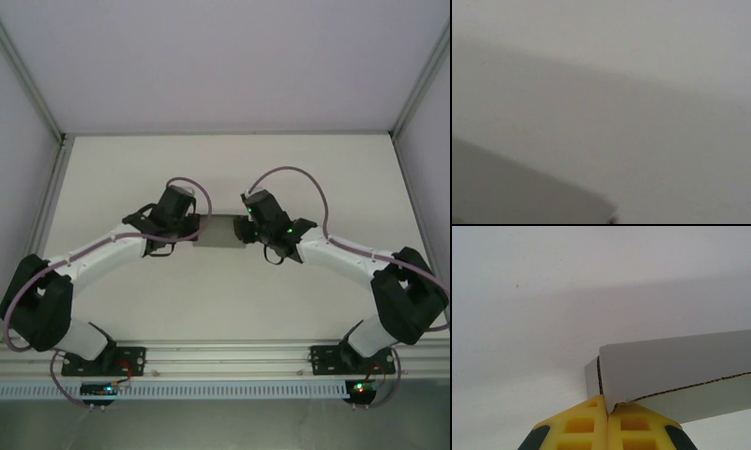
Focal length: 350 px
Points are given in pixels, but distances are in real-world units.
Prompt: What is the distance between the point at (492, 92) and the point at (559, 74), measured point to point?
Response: 1.9in

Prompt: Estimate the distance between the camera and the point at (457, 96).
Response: 9.2in

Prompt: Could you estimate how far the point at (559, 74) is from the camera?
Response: 9.2in

